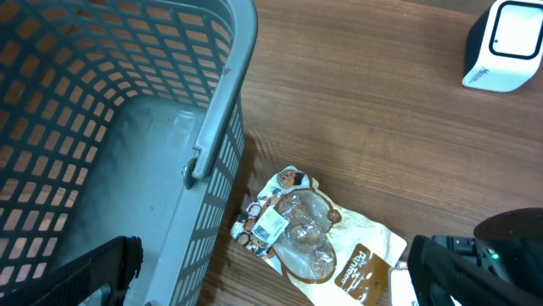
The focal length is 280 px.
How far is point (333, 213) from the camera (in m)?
0.430
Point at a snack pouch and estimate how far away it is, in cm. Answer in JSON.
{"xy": [333, 250], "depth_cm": 40.3}
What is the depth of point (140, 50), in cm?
35.2
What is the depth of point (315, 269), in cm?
40.1
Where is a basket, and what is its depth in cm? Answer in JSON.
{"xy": [123, 69], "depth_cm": 40.9}
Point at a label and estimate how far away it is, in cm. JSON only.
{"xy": [270, 225], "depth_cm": 41.9}
